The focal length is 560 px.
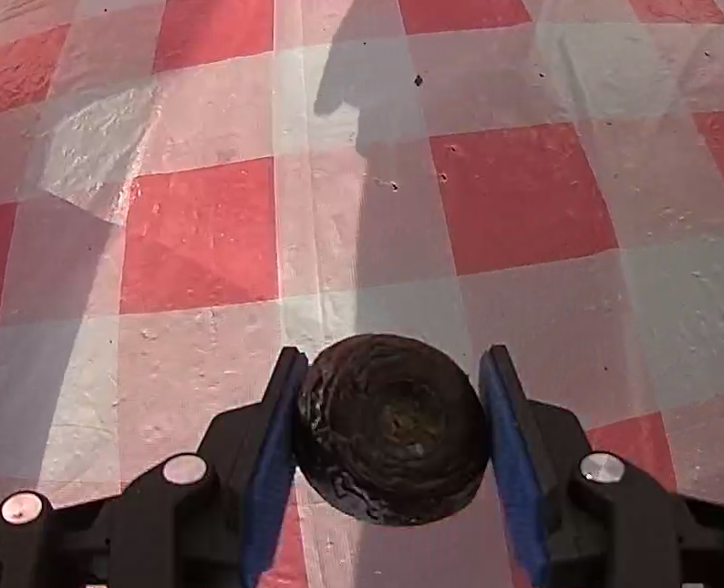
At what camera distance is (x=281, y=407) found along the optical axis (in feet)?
0.339

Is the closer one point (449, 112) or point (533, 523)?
point (533, 523)

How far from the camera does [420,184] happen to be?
0.624 feet

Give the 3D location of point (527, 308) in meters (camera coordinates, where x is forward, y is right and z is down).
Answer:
(0.171, 0.052, 0.005)

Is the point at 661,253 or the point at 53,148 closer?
the point at 661,253

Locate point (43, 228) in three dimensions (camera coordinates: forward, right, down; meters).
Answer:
(0.196, -0.126, -0.022)

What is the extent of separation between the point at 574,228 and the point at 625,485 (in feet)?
0.401

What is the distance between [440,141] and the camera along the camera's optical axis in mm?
196

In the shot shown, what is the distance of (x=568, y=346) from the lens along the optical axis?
0.165m

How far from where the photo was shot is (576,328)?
167 mm

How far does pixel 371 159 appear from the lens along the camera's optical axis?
7.69 inches

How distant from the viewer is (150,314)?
17.9 cm

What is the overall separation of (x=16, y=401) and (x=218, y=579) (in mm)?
143

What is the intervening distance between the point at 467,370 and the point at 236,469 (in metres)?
0.095

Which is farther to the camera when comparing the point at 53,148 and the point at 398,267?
the point at 53,148

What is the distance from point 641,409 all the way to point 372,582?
95 mm

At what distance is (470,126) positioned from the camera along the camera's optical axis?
0.198 metres

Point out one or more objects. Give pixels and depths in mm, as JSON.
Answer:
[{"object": "dark wrinkled passion fruit", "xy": [391, 429], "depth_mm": 103}]
